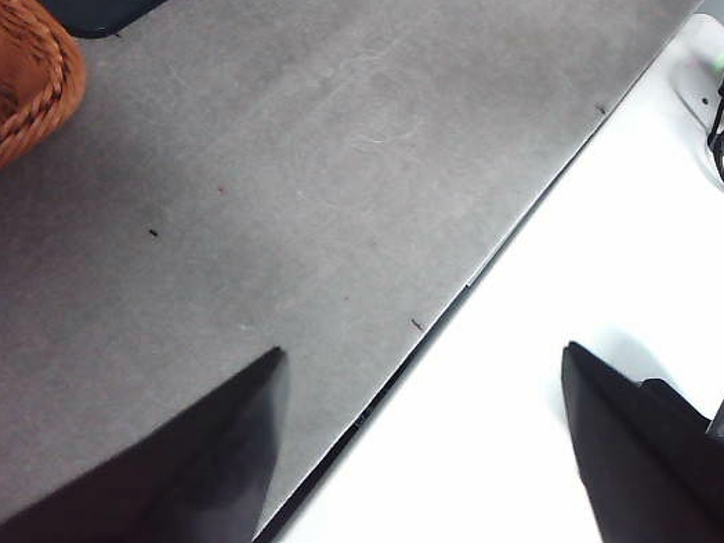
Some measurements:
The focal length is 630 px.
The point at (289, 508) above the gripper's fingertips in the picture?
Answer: No
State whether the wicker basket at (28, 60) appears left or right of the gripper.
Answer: Left
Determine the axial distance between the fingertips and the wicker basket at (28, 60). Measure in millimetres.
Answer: 208 millimetres
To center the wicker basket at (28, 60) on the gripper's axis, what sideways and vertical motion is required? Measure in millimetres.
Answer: Left 195 millimetres and up 33 millimetres
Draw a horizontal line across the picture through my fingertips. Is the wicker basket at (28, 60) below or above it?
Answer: Above
